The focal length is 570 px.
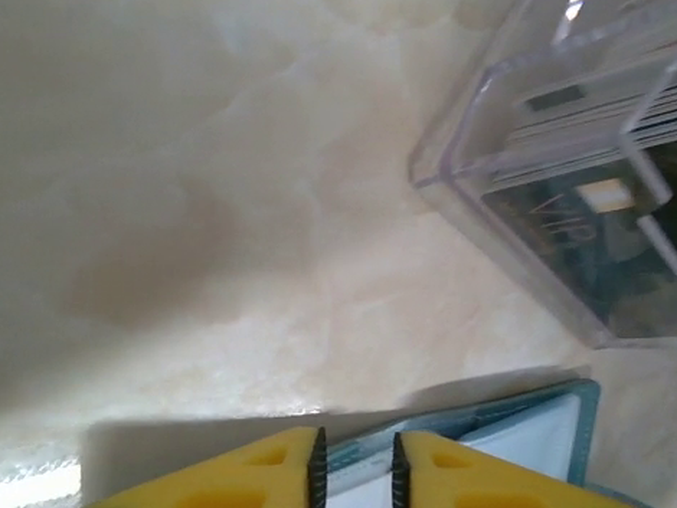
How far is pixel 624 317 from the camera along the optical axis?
0.546ft

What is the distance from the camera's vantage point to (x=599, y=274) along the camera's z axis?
149 millimetres

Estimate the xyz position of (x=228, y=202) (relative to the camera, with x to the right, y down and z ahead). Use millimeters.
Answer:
(-22, -10, 112)

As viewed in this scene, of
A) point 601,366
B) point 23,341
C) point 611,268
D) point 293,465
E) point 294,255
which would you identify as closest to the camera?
point 293,465

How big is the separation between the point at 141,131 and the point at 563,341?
0.472ft

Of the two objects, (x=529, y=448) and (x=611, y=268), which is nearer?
(x=611, y=268)

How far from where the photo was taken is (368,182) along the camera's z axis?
128 mm

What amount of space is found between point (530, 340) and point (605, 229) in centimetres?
5.3

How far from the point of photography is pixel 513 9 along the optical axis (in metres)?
0.139

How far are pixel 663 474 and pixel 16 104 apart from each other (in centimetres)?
27.5

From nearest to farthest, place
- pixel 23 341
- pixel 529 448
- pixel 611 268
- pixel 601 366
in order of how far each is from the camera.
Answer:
pixel 23 341 → pixel 611 268 → pixel 529 448 → pixel 601 366

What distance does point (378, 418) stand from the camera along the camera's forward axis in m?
0.146

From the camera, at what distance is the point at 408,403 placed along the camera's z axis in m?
0.151

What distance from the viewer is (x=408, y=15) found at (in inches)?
4.88

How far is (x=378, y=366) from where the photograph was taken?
0.142m

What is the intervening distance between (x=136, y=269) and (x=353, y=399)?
0.207 feet

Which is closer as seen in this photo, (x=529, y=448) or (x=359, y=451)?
(x=359, y=451)

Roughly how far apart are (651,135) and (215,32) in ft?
0.280

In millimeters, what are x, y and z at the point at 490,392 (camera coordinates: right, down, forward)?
(45, 41, 168)

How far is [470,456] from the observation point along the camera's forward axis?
3.14 inches

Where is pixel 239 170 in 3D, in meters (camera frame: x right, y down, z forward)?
(-0.019, -0.016, 0.112)
